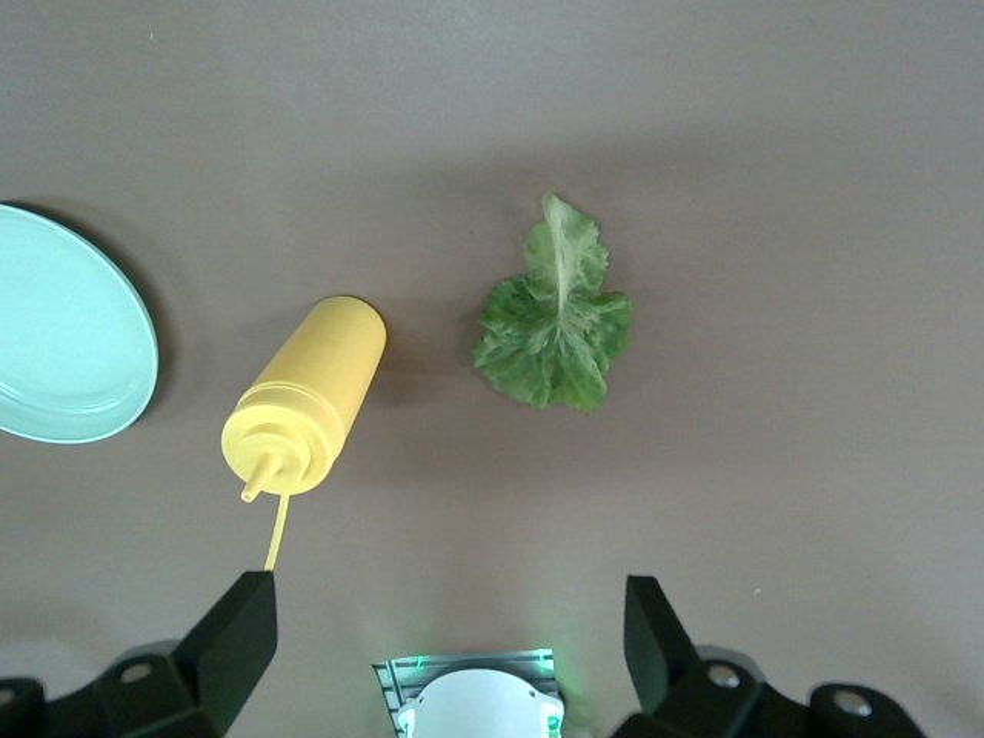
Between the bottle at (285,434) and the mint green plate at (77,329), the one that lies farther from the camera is the mint green plate.
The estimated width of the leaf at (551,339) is 4.2 inches.
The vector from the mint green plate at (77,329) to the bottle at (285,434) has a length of 10.9 inches.
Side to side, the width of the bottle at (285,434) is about 2.4 inches.
